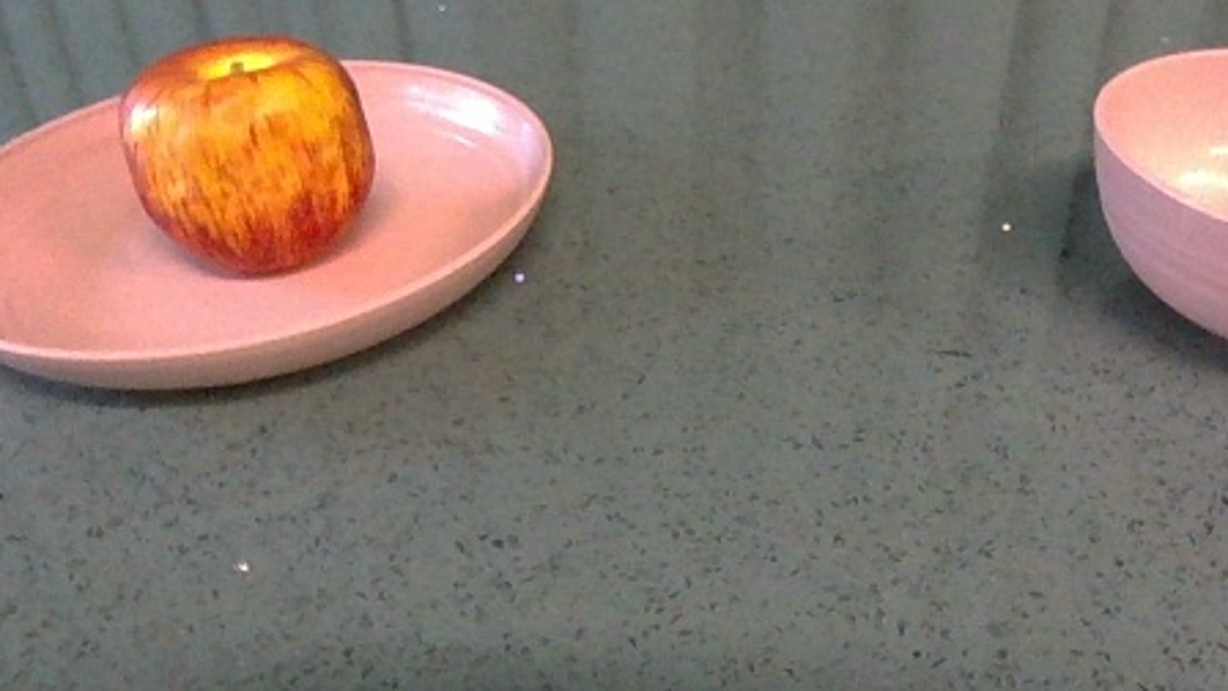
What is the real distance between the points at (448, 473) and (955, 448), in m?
0.133
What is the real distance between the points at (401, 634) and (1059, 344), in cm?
20.3
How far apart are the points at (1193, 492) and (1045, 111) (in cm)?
24.2
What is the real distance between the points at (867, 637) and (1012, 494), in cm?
6.0
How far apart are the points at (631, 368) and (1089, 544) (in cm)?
13.3
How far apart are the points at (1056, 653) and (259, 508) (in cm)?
19.3
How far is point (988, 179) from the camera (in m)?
0.413
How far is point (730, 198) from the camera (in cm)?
39.9
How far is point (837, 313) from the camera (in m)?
0.336
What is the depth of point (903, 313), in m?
0.335
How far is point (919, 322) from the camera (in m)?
0.332
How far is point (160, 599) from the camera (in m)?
0.243
